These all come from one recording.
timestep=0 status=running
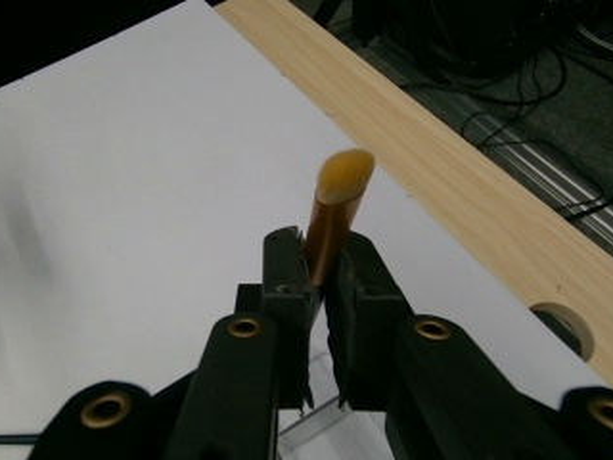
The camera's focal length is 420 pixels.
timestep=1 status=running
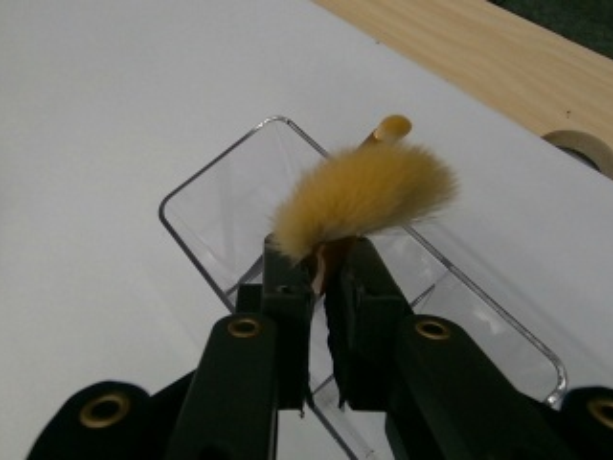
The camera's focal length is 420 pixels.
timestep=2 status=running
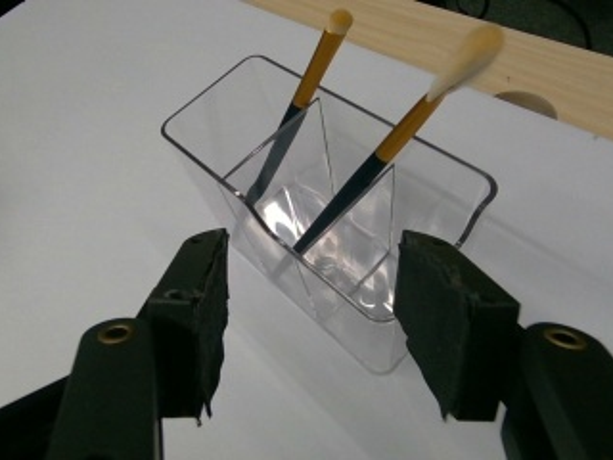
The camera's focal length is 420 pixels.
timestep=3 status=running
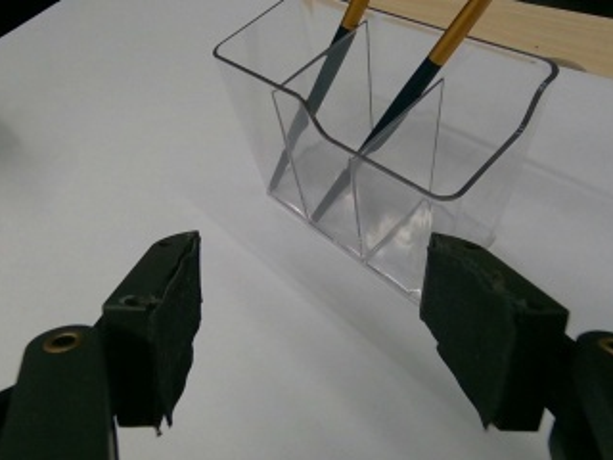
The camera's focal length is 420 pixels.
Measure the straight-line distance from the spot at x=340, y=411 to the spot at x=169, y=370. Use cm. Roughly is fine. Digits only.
13
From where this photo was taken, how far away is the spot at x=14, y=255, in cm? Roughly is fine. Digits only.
28
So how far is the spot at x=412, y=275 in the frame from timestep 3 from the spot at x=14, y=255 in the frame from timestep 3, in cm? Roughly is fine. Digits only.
27
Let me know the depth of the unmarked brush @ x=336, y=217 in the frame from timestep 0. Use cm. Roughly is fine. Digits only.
9
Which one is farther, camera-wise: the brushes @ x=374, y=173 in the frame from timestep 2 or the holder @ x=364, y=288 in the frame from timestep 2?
holder
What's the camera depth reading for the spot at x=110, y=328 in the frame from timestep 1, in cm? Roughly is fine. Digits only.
24
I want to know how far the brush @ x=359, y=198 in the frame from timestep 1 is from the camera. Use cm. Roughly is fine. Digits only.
9
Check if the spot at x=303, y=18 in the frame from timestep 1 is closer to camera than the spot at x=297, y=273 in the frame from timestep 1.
No.
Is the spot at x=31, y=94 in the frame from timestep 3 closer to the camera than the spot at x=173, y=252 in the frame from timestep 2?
No.
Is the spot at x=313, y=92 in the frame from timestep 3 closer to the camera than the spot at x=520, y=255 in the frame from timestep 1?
Yes.
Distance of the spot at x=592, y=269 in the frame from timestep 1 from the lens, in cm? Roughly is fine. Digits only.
22
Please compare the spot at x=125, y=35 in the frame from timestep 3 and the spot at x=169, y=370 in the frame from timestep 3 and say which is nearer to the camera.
spot at x=169, y=370 in the frame from timestep 3
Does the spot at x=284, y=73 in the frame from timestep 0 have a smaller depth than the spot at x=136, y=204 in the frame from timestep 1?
No.
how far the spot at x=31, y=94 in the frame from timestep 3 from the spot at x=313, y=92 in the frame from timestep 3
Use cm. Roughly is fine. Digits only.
36
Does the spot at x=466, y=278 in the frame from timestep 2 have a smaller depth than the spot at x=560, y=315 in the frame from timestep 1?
Yes.
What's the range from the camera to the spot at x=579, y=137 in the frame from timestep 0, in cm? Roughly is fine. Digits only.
126
